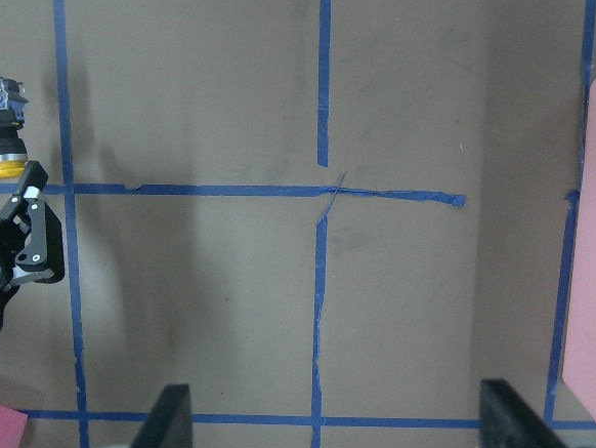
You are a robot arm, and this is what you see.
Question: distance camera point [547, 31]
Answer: 41.8 cm

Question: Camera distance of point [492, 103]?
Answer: 43.0 cm

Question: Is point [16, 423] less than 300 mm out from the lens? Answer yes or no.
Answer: no

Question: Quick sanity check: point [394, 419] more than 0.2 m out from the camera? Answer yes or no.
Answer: yes

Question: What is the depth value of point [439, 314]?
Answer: 46.4 cm

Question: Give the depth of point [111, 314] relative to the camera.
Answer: 47.2 cm

